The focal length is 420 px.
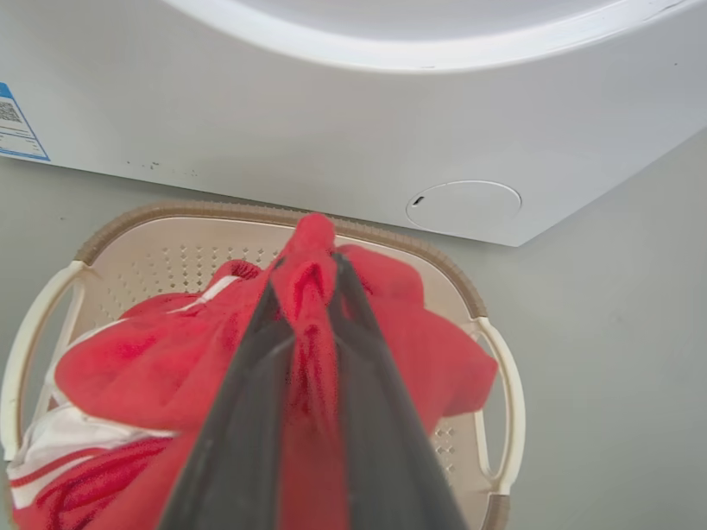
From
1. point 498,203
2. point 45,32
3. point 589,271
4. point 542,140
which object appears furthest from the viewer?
point 589,271

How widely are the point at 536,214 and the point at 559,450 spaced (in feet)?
0.844

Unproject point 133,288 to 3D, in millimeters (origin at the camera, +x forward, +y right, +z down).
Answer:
(325, -173, 19)

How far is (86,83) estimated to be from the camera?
30.9cm

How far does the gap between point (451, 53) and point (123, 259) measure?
274 millimetres

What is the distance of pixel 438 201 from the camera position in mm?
449

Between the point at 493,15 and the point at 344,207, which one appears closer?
the point at 493,15

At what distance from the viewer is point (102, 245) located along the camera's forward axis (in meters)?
0.274

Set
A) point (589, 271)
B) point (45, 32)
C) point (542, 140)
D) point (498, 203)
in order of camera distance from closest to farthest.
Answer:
point (45, 32) < point (542, 140) < point (498, 203) < point (589, 271)

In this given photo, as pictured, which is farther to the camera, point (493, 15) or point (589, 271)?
point (589, 271)

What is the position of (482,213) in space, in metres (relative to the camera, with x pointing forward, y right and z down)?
(0.466, 0.137, -0.055)

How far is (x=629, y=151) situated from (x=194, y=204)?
1.163 ft

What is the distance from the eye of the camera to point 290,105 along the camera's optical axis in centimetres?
32.6

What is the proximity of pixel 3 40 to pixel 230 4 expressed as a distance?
0.170 meters

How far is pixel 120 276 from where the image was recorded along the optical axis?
305 mm

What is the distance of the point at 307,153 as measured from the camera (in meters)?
0.381

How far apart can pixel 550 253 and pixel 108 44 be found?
0.549m

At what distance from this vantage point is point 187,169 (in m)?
0.413

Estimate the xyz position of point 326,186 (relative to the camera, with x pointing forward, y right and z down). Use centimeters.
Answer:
(42.9, -2.8, -8.0)

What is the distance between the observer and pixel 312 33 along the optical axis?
0.918 feet

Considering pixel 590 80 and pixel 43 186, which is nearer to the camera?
pixel 590 80

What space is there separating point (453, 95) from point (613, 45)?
10.1 cm

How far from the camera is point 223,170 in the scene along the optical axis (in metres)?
0.413
